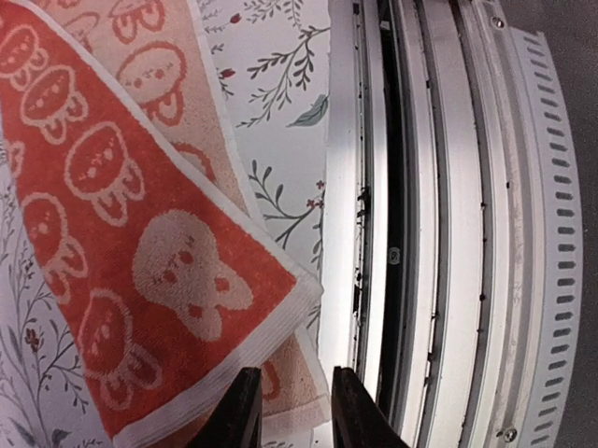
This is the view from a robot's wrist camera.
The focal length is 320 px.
- point-to-point distance the spot at (140, 328)–the metal rail at pixel (439, 224): 15.8 cm
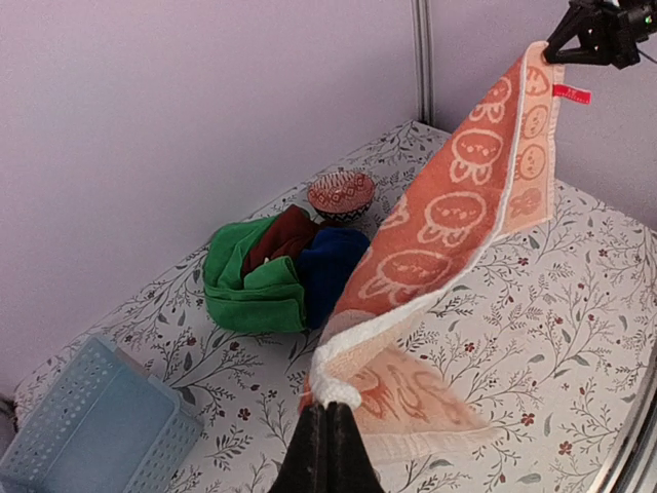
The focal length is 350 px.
- point-to-point distance the spot at (143, 308)–the spot at (224, 192): 25.4 cm
